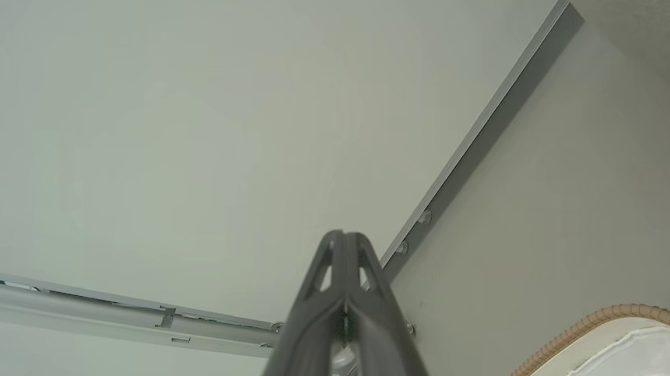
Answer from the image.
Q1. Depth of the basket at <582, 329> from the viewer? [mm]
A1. 327 mm

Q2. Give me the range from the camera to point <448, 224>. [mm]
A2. 754 mm

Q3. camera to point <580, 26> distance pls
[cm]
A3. 59.4 cm

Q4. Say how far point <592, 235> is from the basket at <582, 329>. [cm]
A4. 19.2 cm

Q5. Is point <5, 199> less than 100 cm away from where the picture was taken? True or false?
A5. true

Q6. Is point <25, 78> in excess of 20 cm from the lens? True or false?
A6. true

